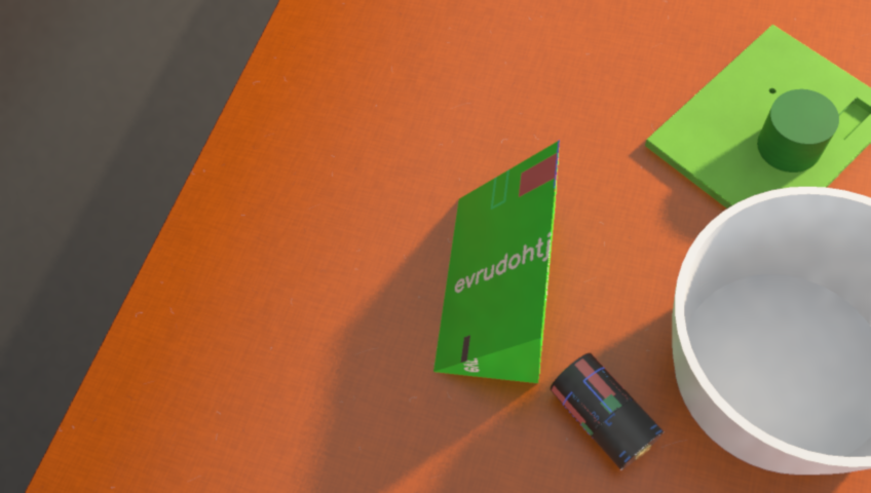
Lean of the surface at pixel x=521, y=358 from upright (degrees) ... 0 deg
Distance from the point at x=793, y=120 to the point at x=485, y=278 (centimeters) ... 22.0 centimeters
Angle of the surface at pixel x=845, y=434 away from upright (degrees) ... 90 deg
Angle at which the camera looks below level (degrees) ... 64 deg
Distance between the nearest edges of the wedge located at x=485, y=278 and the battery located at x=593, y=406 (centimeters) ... 1.0 centimeters
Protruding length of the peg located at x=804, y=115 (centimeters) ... 3.5 centimeters
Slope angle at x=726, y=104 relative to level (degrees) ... 0 deg
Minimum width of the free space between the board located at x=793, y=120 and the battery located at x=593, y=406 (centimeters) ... 14.2 centimeters
